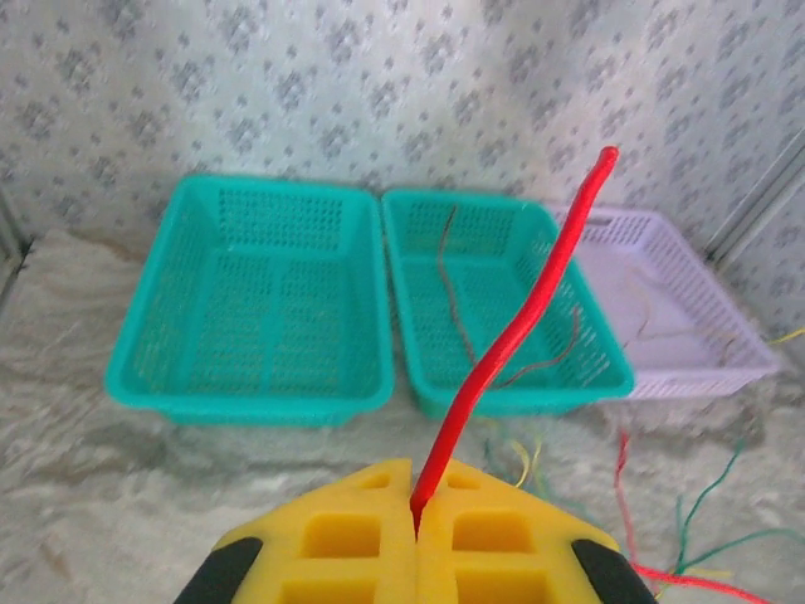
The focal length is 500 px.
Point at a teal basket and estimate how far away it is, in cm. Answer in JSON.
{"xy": [258, 324], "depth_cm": 63.4}
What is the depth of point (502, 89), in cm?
65.3
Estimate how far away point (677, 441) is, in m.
0.639
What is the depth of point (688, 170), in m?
0.822
